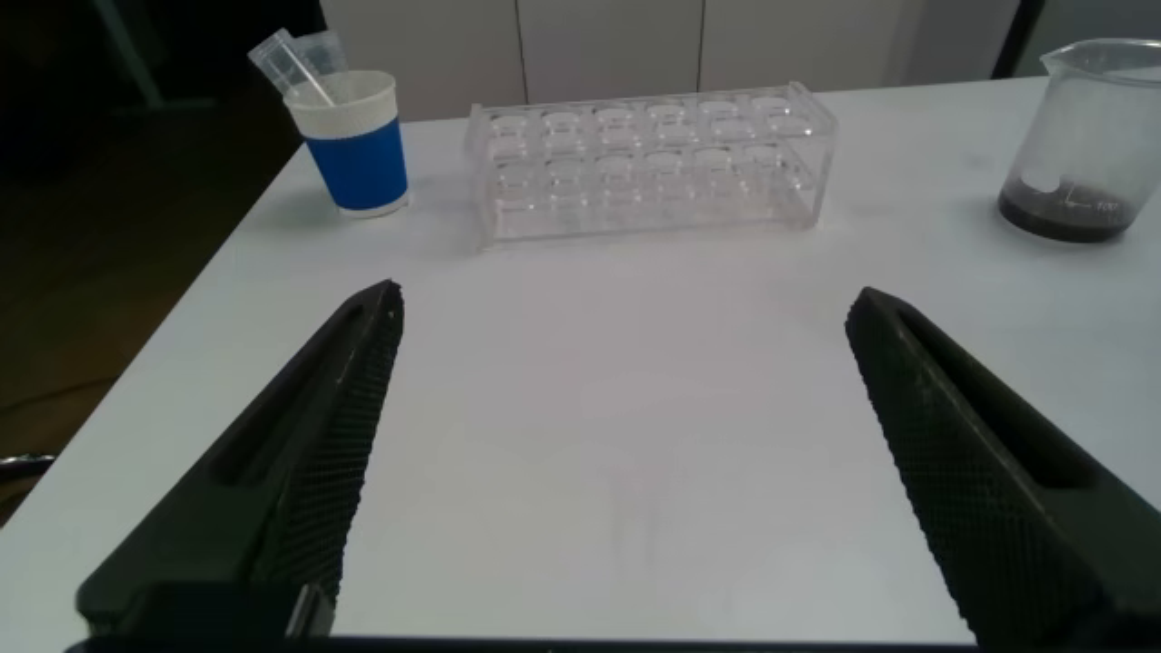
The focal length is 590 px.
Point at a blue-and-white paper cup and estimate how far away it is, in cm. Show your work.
Pixel: (349, 129)
Opposite edges: (337, 73), (356, 217)
Apparent size = √((356 − 337)² + (217 − 73)²) = 145 px
True size ≈ 10.7 cm
Depth = focal length × true size ÷ apparent size = 590 × 10.7 ÷ 145 = 43.5 cm
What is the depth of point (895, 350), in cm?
10.0
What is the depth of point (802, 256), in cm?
38.3
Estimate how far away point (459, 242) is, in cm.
42.4
